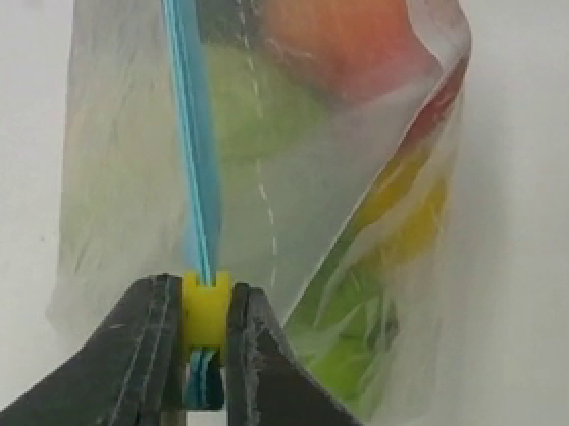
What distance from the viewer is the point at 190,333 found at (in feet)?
0.394

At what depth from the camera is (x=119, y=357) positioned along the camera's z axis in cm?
10.4

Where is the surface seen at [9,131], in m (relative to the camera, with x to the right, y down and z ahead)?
(-0.154, -0.045, 0.484)

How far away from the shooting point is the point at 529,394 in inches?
15.71

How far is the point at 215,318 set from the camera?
12.2 centimetres

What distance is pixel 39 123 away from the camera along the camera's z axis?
48.4 cm

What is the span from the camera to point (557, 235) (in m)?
0.429

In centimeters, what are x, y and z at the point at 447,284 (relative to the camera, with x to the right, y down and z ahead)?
(7.6, 3.4, 42.3)

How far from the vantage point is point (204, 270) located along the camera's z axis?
14.1cm

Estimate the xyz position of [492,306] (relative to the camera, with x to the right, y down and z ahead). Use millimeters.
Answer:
(96, 43, 417)

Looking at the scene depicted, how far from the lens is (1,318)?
0.438 m

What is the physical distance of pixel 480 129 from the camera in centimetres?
45.6
